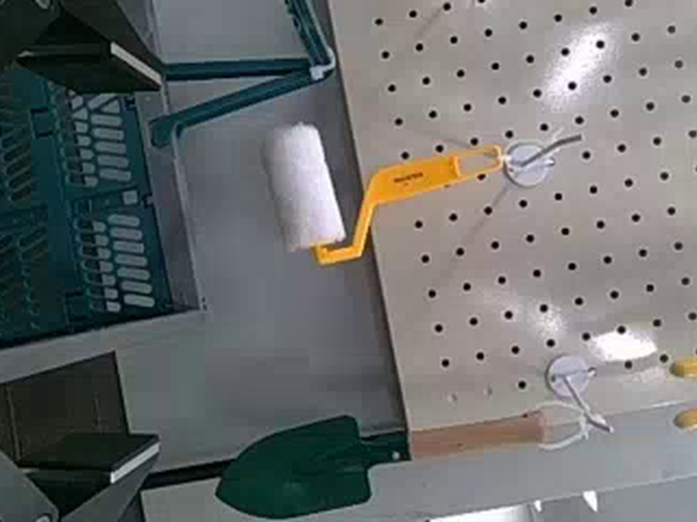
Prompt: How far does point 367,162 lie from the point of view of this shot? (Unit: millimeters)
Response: 395

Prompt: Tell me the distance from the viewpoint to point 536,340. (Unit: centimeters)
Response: 37.1

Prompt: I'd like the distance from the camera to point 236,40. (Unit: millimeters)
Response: 444

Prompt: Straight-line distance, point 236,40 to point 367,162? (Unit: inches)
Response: 7.0

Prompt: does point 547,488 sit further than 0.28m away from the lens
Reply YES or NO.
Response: YES

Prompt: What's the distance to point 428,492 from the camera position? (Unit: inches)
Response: 16.1

